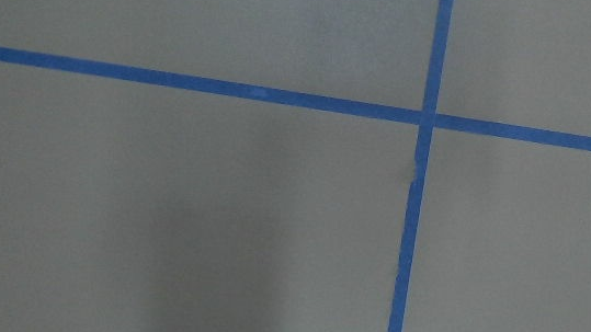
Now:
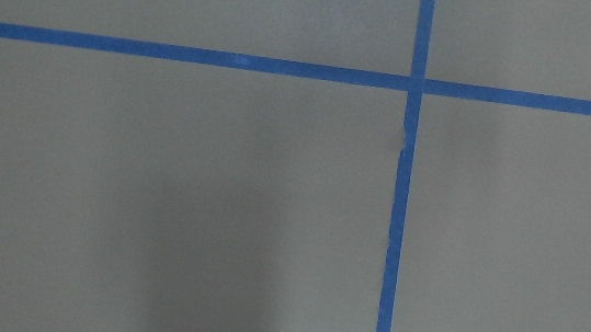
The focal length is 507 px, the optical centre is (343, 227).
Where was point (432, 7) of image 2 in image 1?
[444, 45]
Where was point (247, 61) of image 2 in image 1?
[265, 93]
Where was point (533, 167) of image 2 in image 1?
[539, 200]
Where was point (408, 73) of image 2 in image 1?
[419, 108]
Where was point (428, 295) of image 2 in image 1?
[435, 322]
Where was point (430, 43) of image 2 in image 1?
[441, 79]
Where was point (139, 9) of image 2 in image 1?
[162, 41]
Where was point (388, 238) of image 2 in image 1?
[397, 266]
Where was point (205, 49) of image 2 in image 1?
[225, 81]
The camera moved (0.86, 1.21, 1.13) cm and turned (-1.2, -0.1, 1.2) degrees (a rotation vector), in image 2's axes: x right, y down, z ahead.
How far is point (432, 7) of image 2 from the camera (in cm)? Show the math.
In image 1: (444, 45)
Lens distortion: small
Without the rotation = (444, 45) rotated by (1.2, 0.1, -1.2) degrees = (442, 31)
Parallax in y = 31 − 7 = 24 px
Pixels from centre = 31 − 227 = -196 px
Depth = (focal length × move down − pixels from centre × move ahead) / parallax = (507 × 1.21 − (-196) × 1.13) / 24 = (613.47 − (-221.48)) / 24 = 834.95 / 24 = 34.8 cm
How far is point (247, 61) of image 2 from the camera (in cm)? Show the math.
In image 1: (265, 93)
Lens distortion: small
Without the rotation = (265, 93) rotated by (1.2, 0.1, -1.2) degrees = (263, 83)
Parallax in y = 83 − 61 = 22 px
Pixels from centre = 83 − 227 = -144 px
Depth = (focal length × move down − pixels from centre × move ahead) / parallax = (507 × 1.21 − (-144) × 1.13) / 22 = (613.47 − (-162.72)) / 22 = 776.19 / 22 = 35.3 cm
